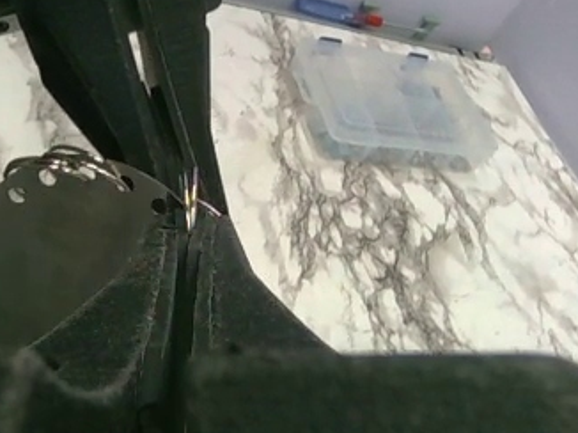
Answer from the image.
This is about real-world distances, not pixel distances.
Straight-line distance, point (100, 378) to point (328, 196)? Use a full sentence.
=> The real-world distance between point (100, 378) and point (328, 196) is approximately 22.8 inches.
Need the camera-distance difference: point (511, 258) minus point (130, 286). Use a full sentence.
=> Subtracting the depth of point (130, 286) from that of point (511, 258) gives 23.8 inches.
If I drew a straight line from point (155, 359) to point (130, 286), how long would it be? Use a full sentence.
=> The actual distance between point (155, 359) and point (130, 286) is close to 1.1 inches.
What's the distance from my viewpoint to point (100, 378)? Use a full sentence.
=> In this image, the depth of point (100, 378) is roughly 2.7 inches.
